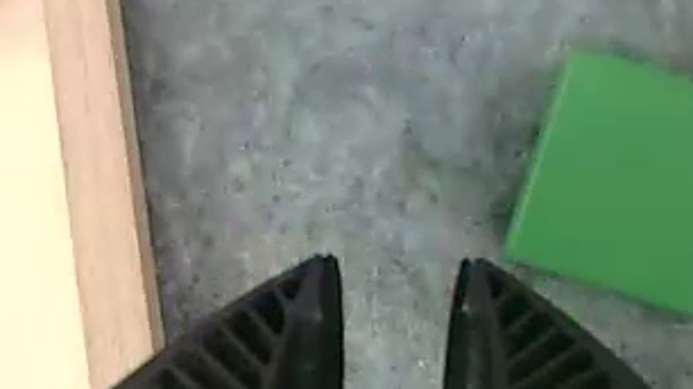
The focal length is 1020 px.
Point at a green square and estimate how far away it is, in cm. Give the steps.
Location: (642, 197)
Opposite edges: (612, 288), (682, 77)
Apparent size = sqrt((682 - 612)^2 + (288 - 77)^2) = 222 px
Real size ≈ 3.5 cm
Depth = focal length * real size / apparent size = 1020 * 3.5 / 222 = 16.1 cm
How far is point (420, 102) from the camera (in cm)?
17.0
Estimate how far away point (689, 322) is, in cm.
16.9
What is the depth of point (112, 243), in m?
0.158
